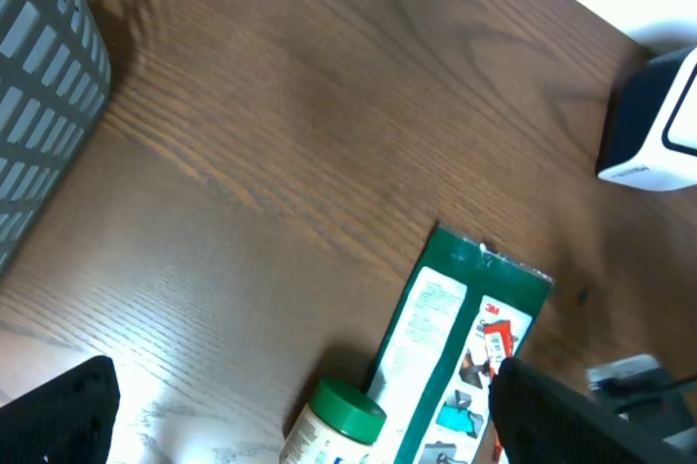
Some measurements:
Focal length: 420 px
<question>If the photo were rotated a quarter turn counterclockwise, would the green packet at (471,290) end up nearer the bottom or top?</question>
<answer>top</answer>
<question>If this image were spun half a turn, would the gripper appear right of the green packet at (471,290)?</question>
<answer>yes</answer>
